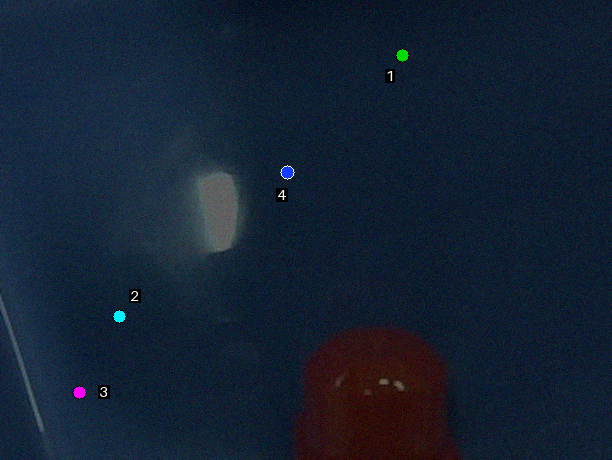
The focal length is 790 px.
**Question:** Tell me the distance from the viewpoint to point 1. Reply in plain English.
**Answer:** About 17.0 centimeters.

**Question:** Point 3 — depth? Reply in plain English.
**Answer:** 18.7 centimeters or so.

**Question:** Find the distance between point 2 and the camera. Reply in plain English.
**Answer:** I'd estimate 18.3 centimeters.

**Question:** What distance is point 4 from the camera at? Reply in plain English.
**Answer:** Around 17.6 centimeters.

